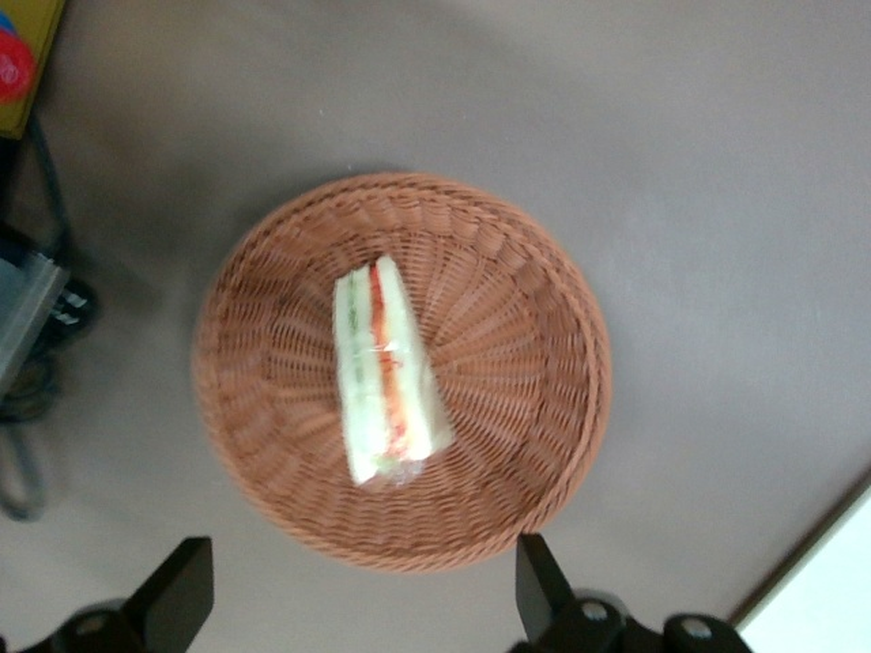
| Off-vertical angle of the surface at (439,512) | 30 deg |
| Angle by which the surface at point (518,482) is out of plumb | 29 deg |
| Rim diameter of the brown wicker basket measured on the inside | 0.274 m |
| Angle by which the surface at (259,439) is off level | 51 deg |
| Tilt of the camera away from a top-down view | 13 deg |
